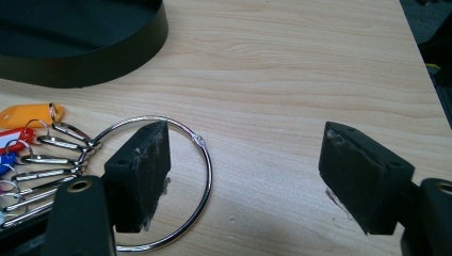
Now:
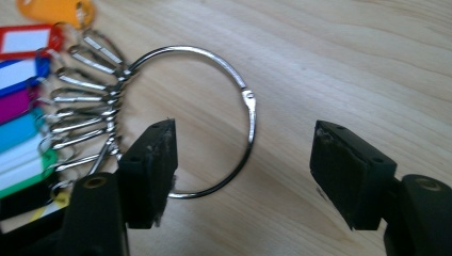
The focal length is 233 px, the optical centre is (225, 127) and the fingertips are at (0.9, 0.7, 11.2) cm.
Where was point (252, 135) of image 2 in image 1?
[210, 167]
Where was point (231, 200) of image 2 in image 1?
[204, 238]
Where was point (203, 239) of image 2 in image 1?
out of view
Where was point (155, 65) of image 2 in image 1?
[115, 138]
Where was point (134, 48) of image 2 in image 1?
[97, 129]
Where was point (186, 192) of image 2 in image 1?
[153, 242]
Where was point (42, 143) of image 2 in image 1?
out of view
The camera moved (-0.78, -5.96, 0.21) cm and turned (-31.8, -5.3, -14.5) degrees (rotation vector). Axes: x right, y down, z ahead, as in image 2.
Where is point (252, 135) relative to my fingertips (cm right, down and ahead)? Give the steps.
Same point in image 1: (210, 167)
Lens distortion: small
With the camera's turn undone = (210, 167) rotated by (31.8, 5.3, 14.5) degrees = (239, 31)
Parallax in y = 31 - 135 = -104 px
Pixels from centre = 31 - 127 = -96 px
Depth = (focal length · move down - pixels from centre · move ahead) / parallax = (233 · (-5.96) - (-96) · 0.21) / (-104) = (-1388.68 - (-20.16)) / (-104) = -1368.52 / (-104) = 13.2 cm
Right of the camera = (x - centre x) · depth / focal length = (252 - 225) · 13.2 / 233 = 1.5 cm
Down from the camera = (y - centre y) · depth / focal length = (135 - 127) · 13.2 / 233 = 0.5 cm
From the fingertips = (right, down, depth) - fingertips = (1.5, 0.5, 13.2) - (0.9, 0.7, 11.2) = (0.6, -0.2, 2.0) cm
Between the fingers? no
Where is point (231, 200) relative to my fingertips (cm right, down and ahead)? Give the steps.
Same point in image 1: (204, 238)
Lens distortion: small
With the camera's turn undone = (204, 238) rotated by (31.8, 5.3, 14.5) degrees = (218, 97)
Parallax in y = 97 - 200 = -103 px
Pixels from centre = 97 - 127 = -30 px
Depth = (focal length · move down - pixels from centre · move ahead) / parallax = (233 · (-5.96) - (-30) · 0.21) / (-103) = (-1388.68 - (-6.3)) / (-103) = -1382.38 / (-103) = 13.4 cm
Right of the camera = (x - centre x) · depth / focal length = (231 - 225) · 13.4 / 233 = 0.3 cm
Down from the camera = (y - centre y) · depth / focal length = (200 - 127) · 13.4 / 233 = 4.2 cm
From the fingertips = (right, down, depth) - fingertips = (0.3, 4.2, 13.4) - (0.9, 0.7, 11.2) = (-0.6, 3.5, 2.2) cm
Between the fingers? no
